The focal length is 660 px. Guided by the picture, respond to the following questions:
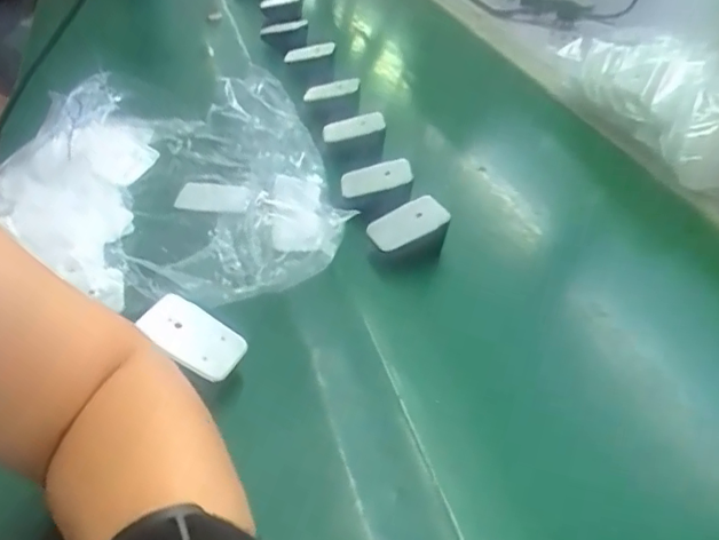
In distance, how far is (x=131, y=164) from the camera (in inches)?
24.80

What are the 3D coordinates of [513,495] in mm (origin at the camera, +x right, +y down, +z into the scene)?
(195, 286, 832)

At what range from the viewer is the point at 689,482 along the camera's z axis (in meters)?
0.72

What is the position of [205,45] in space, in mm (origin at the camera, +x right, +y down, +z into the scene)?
(-220, -321, 938)

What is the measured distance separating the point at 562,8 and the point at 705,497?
2.215 ft

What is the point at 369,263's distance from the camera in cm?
56.5

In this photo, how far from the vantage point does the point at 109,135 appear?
631 mm

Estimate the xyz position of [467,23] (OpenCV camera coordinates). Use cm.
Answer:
(17.1, -39.0, 103.9)

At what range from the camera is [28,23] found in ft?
3.67

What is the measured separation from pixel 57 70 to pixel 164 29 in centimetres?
18.3

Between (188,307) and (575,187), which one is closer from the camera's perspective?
(188,307)

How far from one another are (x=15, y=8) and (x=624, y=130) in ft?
3.28

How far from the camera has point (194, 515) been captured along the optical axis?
224 mm

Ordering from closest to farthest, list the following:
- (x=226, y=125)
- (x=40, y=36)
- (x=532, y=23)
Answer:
(x=226, y=125) → (x=532, y=23) → (x=40, y=36)

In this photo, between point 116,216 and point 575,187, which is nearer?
point 116,216

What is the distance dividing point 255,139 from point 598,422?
512 mm

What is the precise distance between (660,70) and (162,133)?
1.701 ft

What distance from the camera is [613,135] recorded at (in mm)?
753

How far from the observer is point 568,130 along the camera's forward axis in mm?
747

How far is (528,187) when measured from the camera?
0.86 metres

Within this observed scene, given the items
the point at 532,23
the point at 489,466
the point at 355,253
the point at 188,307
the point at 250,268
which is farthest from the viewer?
the point at 532,23

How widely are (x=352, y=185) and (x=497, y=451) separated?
0.40 m

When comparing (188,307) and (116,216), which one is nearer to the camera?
(188,307)
